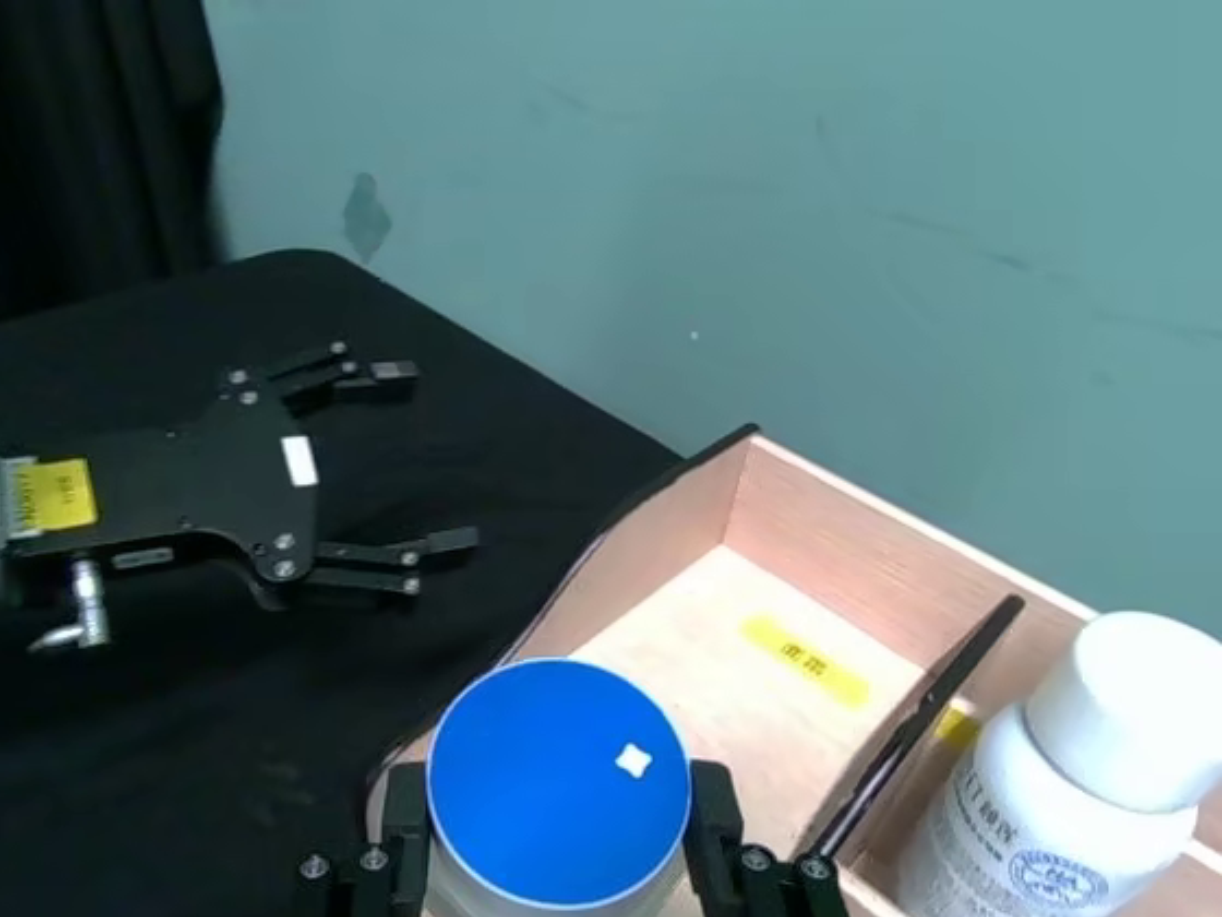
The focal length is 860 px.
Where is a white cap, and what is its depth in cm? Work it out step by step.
Position in the image: (1122, 715)
Edge pixels: (1123, 612), (1123, 806)
Size in pixels = 806 - 612 = 194 px
Physical size ≈ 4.0 cm
Distance from the camera = focal length · physical size / size in pixels = 860 · 4.0 / 194 = 17.7 cm
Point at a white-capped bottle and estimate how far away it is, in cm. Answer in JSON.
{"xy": [1070, 806], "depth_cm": 18.0}
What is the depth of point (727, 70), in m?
0.430
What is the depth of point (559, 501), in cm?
51.6
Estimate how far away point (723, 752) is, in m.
0.280
